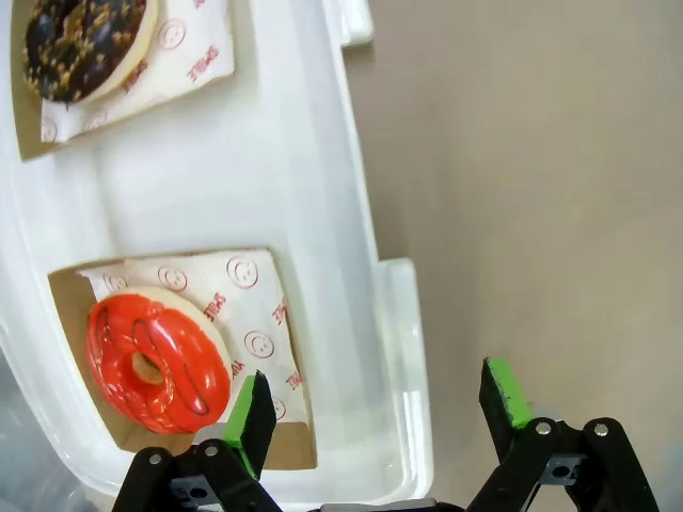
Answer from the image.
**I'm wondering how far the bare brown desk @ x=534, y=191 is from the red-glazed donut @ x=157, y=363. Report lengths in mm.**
The distance of the red-glazed donut @ x=157, y=363 from the bare brown desk @ x=534, y=191 is about 214 millimetres.

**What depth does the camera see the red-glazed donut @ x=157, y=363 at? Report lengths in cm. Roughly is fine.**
Relative to the camera, the red-glazed donut @ x=157, y=363 sits at a depth of 18 centimetres.

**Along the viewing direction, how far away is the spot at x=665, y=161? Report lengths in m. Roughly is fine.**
Measured from the camera, the spot at x=665, y=161 is 0.17 metres away.

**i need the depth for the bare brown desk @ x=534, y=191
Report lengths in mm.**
In this image, the depth of the bare brown desk @ x=534, y=191 is roughly 183 millimetres.

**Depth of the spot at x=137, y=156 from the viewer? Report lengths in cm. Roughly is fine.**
The spot at x=137, y=156 is at a depth of 18 centimetres.

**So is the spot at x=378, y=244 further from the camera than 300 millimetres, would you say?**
no

